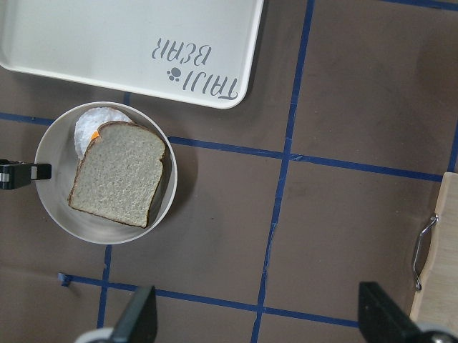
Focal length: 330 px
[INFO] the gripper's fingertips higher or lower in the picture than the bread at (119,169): lower
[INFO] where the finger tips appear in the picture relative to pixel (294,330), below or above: above
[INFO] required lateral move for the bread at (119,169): left
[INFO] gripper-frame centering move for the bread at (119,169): 16.6 centimetres left and 3.3 centimetres up
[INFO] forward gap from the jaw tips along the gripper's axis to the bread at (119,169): 30.4 centimetres
